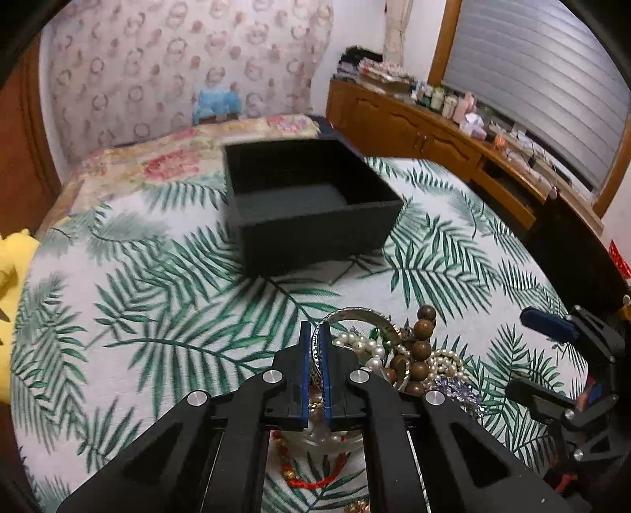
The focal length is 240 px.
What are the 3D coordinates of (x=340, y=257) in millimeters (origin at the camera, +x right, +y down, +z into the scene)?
(21, -10, 204)

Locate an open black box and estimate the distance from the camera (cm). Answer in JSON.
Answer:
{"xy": [315, 233], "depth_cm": 16.7}

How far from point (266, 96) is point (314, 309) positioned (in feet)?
6.724

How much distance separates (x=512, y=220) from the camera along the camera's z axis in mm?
892

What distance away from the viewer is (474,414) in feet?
0.392

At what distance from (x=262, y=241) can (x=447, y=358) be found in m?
0.160

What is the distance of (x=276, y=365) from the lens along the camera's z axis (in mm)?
89

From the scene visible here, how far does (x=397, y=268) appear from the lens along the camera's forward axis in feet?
0.694

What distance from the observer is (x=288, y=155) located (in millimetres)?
238

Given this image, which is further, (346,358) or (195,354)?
(195,354)

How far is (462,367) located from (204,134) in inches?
52.07

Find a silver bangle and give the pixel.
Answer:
(355,313)

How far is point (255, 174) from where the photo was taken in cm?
23.8

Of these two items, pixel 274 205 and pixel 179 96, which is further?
pixel 179 96

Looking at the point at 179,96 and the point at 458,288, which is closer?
the point at 458,288

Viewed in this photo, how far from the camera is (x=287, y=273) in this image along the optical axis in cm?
19.1

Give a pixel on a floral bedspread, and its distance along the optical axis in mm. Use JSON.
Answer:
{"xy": [177, 158], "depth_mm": 847}

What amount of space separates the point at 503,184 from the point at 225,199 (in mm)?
1246

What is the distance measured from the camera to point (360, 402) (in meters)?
0.069

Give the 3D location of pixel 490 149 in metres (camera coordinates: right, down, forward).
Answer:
(0.911, -0.621, 0.907)
